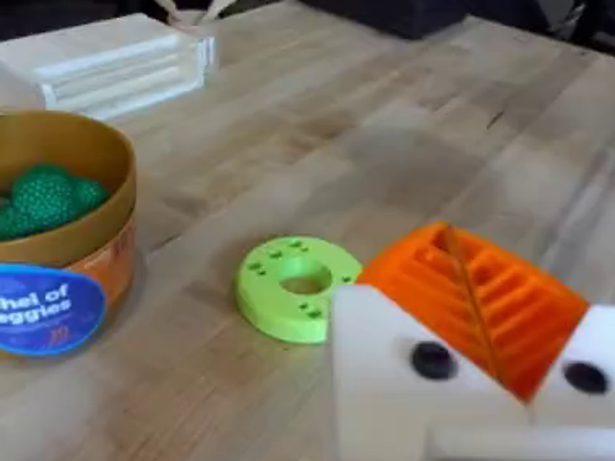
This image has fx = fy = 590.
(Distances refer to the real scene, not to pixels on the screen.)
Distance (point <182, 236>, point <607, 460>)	40 cm
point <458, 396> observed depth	11 cm
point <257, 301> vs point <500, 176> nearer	point <257, 301>
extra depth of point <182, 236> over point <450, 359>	34 cm
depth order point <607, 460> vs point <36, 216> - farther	point <36, 216>
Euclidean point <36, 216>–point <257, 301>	14 cm
